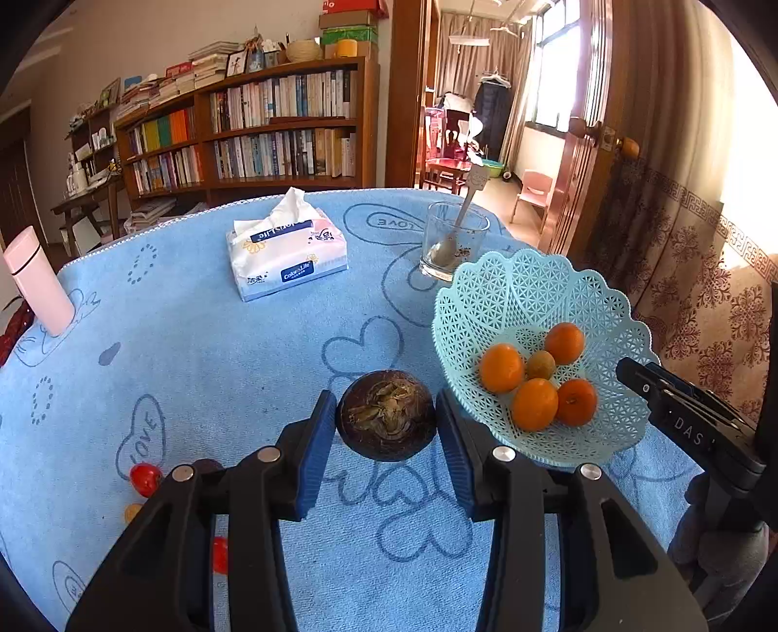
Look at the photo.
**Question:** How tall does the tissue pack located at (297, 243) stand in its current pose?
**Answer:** Approximately 5.9 centimeters.

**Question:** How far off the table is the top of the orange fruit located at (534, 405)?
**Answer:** Approximately 3.4 centimeters.

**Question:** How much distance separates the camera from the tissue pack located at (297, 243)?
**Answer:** Approximately 29.8 centimeters.

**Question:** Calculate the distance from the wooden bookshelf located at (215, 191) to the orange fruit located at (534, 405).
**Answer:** Approximately 161.9 centimeters.

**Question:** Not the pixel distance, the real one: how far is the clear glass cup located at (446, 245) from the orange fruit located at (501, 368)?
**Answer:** Approximately 15.0 centimeters.

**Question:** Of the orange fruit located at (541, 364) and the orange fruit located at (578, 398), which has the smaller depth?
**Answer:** The orange fruit located at (578, 398).

